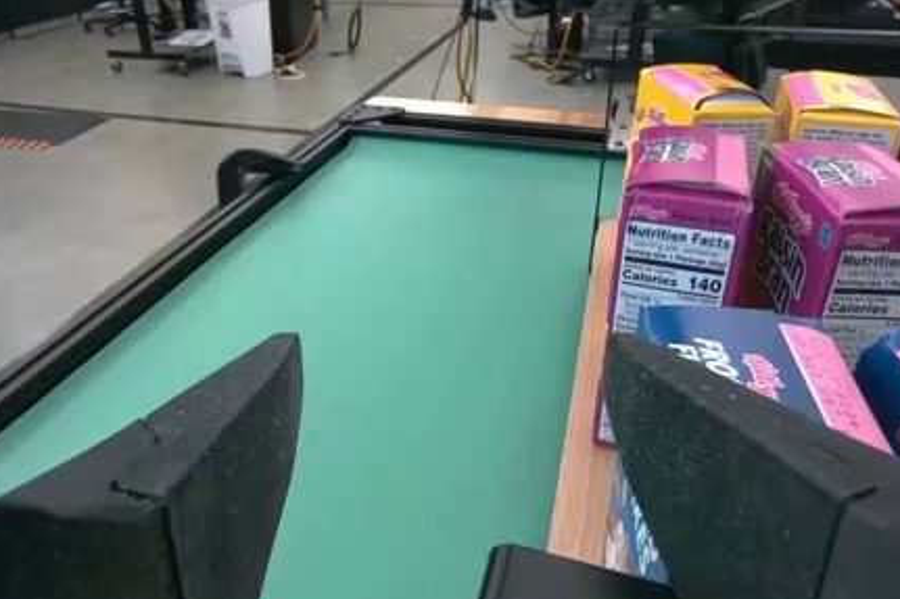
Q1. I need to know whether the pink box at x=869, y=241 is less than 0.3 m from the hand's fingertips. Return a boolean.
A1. True

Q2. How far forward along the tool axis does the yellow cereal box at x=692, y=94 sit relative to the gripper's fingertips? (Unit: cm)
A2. Approximately 21.3 cm

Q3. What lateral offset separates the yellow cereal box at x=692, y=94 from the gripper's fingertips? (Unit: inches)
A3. 4.9 in to the right

